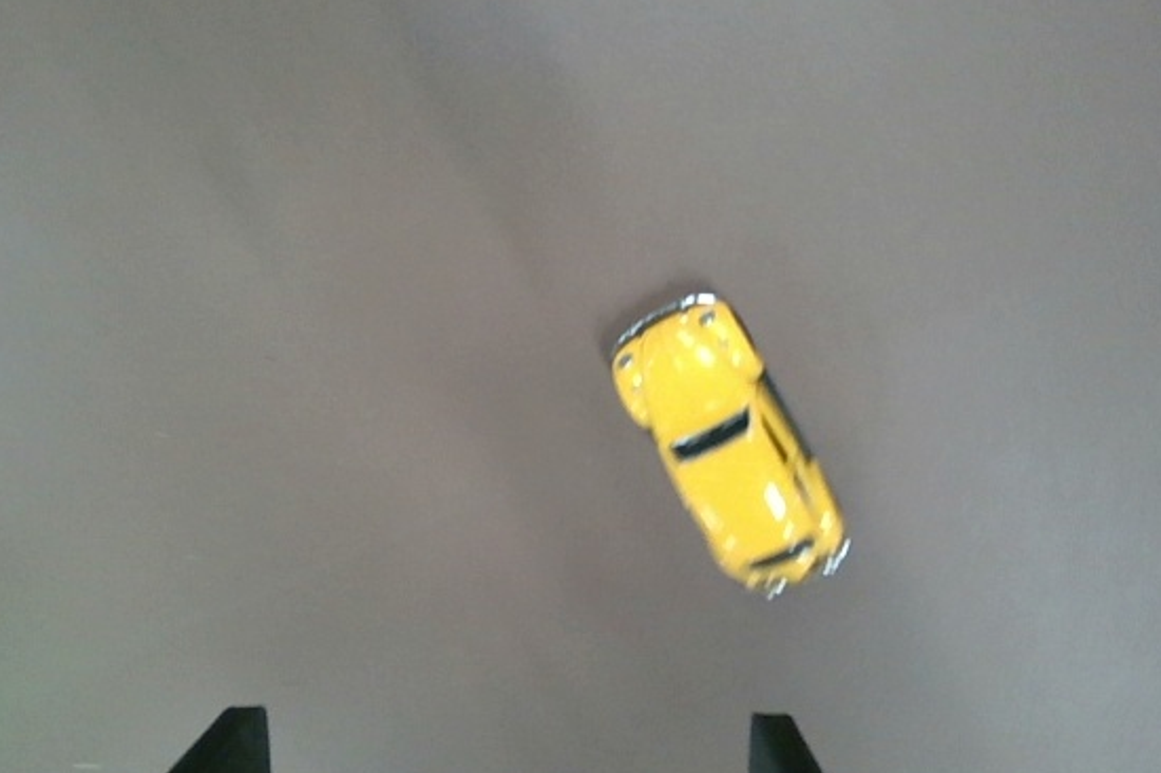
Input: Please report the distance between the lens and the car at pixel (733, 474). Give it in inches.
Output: 10.5
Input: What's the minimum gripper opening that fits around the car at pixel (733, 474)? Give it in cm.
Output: 4.6
